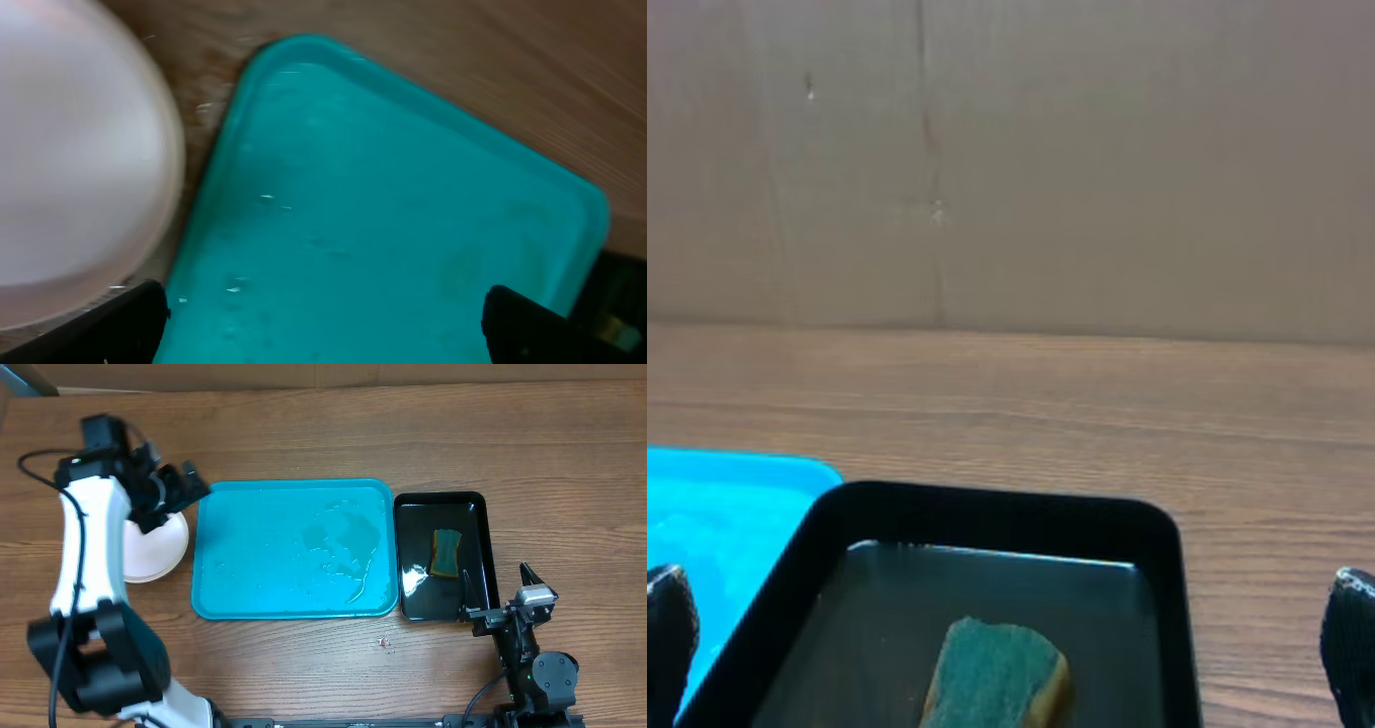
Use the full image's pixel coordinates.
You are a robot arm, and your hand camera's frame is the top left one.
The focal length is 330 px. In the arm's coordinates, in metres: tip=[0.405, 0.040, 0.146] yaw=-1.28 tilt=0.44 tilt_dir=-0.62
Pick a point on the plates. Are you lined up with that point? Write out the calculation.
Plates: pixel (323, 327)
Going straight down, the gripper lands at: (249, 192)
Gap right in the image ≈ 0.057 m
Gap up in the image ≈ -0.121 m
Image right, in the arm's axes = (cos(yaw), sin(yaw)) = (cos(-1.28), sin(-1.28)) = (0.287, -0.958)
Image up, in the arm's axes = (-sin(yaw), cos(yaw)) = (0.958, 0.287)
Move = gap right × image right + gap up × image up = 0.057 × (0.287, -0.958) + (-0.121) × (0.958, 0.287) = (-0.100, -0.089) m
Goal = tip + move = (0.405, 0.040) + (-0.100, -0.089) = (0.305, -0.049) m
Length of the move = √((-0.100)² + (-0.089)²) = 0.134 m
Lined up (within 0.02 m)? 0.134 ≥ 0.02, so no
